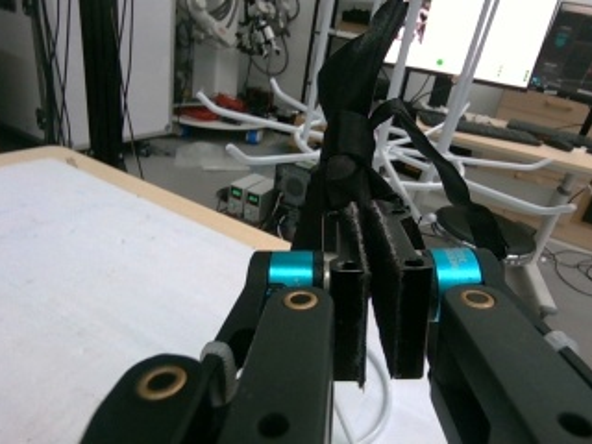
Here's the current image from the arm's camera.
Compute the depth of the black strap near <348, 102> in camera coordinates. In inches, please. 6.8in
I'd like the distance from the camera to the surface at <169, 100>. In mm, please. 2689mm
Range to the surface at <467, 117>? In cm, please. 168.1cm
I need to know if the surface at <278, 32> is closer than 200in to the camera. yep
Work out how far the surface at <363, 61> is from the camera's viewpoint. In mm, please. 170mm
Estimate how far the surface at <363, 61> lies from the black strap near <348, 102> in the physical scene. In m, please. 0.018m
